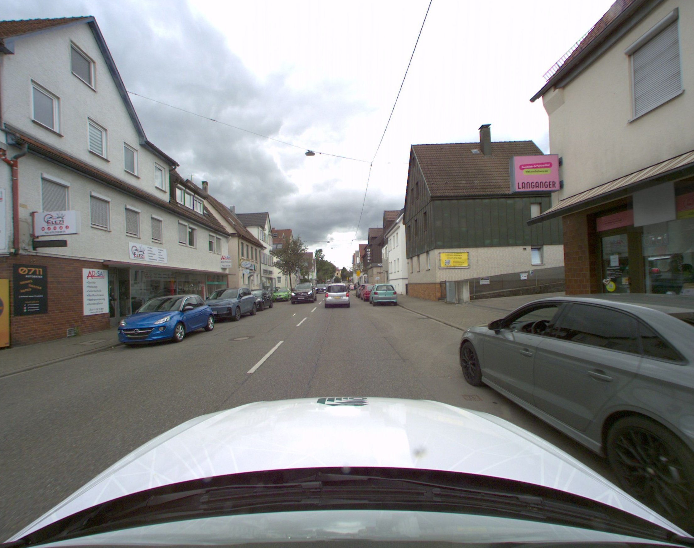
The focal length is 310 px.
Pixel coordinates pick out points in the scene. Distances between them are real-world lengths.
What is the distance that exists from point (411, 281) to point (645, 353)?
2534 centimetres

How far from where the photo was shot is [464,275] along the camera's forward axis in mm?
20589

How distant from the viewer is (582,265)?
8.32 meters

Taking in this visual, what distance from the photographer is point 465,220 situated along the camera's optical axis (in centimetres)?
2065

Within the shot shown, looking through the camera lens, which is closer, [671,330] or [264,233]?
[671,330]

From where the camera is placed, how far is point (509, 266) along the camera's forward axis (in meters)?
20.7

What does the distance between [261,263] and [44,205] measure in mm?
27386

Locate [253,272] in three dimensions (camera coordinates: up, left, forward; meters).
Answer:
(0.12, 9.77, 31.55)

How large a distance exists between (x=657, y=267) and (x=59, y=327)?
17.9 m

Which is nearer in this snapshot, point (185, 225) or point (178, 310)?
point (178, 310)

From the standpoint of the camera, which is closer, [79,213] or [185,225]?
[79,213]

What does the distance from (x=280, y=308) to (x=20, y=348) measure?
1466cm

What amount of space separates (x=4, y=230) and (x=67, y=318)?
3.23m

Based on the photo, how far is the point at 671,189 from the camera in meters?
6.15

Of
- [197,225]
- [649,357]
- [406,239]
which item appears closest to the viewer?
[649,357]

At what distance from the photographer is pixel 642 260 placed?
22.6 ft

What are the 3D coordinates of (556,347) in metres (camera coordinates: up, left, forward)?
(-0.67, -1.92, 2.85)

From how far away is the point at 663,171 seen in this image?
5099 millimetres

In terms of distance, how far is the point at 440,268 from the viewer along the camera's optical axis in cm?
2047

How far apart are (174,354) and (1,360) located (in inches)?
163

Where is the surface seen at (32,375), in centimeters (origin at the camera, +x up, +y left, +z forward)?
(-209, 657, 612)

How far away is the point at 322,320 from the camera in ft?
42.5

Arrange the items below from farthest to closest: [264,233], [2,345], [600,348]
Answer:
[264,233] > [2,345] > [600,348]
